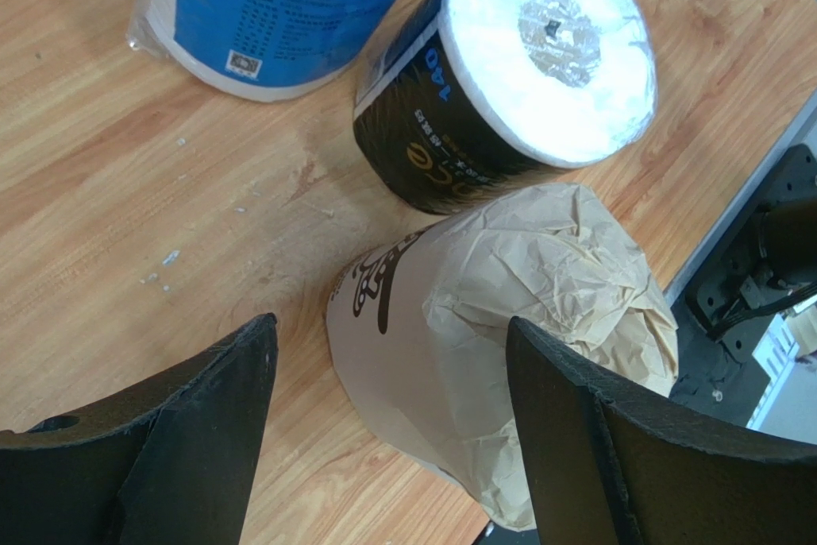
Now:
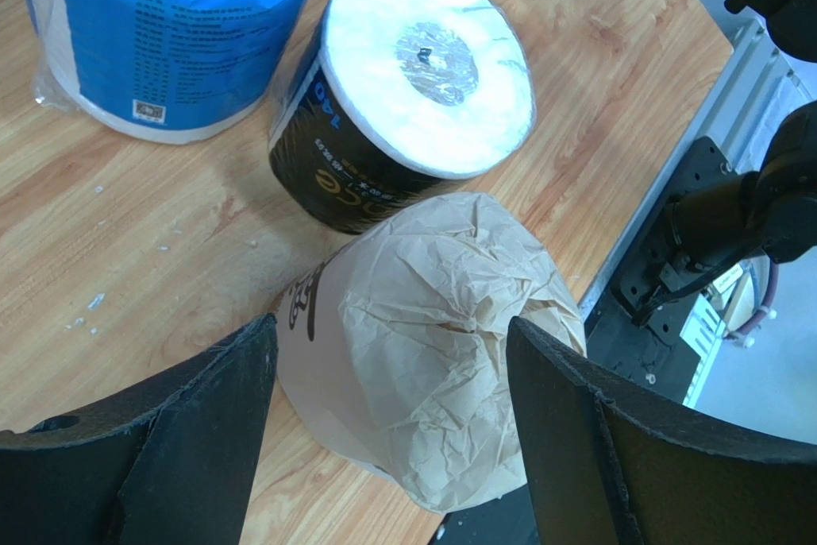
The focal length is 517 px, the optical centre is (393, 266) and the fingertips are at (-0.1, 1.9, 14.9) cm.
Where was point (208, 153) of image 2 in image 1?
[292, 114]
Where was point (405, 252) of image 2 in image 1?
[503, 250]
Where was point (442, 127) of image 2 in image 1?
[561, 109]
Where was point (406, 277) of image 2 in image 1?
[503, 279]
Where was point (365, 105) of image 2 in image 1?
[483, 78]
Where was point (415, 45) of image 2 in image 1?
[544, 16]
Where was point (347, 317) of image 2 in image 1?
[432, 315]
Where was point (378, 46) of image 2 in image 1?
[503, 14]
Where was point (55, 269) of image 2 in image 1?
[133, 221]
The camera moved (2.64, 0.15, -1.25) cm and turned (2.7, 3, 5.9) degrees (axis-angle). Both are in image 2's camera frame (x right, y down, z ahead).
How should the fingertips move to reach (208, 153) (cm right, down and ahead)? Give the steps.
Same point in image 1: (292, 114)
Lens distortion: small
Without the rotation = (292, 114) rotated by (-2.7, -3, -5.9) degrees = (251, 151)
Disparity in x = 251 - 208 = 43 px
Pixels from centre = 251 - 393 = -142 px
Depth = (focal length · move right - pixels from centre · move ahead) / disparity = (517 · 2.64 - (-142) · (-1.25)) / 43 = (1364.88 - 177.5) / 43 = 1187.38 / 43 = 27.6 cm
Right of the camera = (x - centre x) · depth / focal length = (208 - 393) · 27.6 / 517 = -9.9 cm
Down from the camera = (y - centre y) · depth / focal length = (153 - 266) · 27.6 / 517 = -6.0 cm
From the fingertips = (right, down, depth) - fingertips = (-9.9, -6.0, 27.6) - (-0.1, 1.9, 14.9) = (-9.8, -7.9, 12.7) cm
Is that point where the fingertips would close? no
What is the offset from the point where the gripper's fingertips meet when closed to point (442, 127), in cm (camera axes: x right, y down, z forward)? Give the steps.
Same point in image 1: (561, 109)
Lens distortion: small
Without the rotation = (561, 109) rotated by (-2.7, -3, -5.9) degrees = (514, 123)
Disparity in x = 514 - 442 = 72 px
Pixels from centre = 514 - 393 = 121 px
Depth = (focal length · move right - pixels from centre · move ahead) / disparity = (517 · 2.64 - 121 · (-1.25)) / 72 = (1364.88 - (-151.25)) / 72 = 1516.13 / 72 = 21.1 cm
Right of the camera = (x - centre x) · depth / focal length = (442 - 393) · 21.1 / 517 = 2.0 cm
Down from the camera = (y - centre y) · depth / focal length = (127 - 266) · 21.1 / 517 = -5.7 cm
From the fingertips = (right, down, depth) - fingertips = (2.0, -5.7, 21.1) - (-0.1, 1.9, 14.9) = (2.1, -7.6, 6.2) cm
Is that point where the fingertips would close? no
